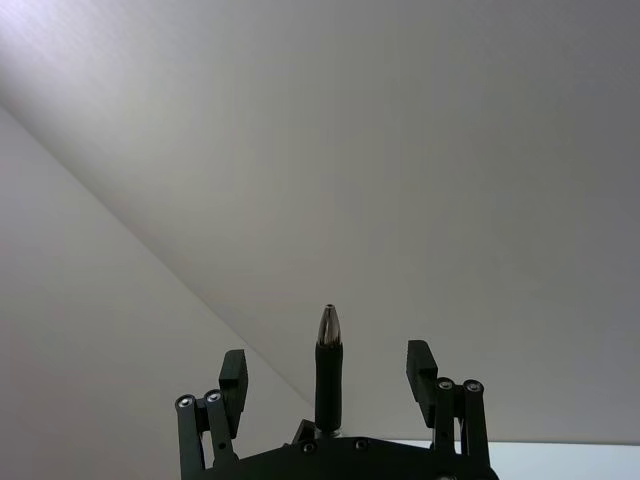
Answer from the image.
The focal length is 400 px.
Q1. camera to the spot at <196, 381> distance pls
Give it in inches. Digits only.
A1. 31.3

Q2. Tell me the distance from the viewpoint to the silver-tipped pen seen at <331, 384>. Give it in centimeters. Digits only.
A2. 15.0

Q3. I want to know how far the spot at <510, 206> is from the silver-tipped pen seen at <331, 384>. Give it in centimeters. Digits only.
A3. 21.9

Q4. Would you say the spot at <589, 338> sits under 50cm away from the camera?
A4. Yes

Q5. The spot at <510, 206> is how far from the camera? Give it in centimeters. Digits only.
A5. 29.7

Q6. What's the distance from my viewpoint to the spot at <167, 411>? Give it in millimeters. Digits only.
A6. 753

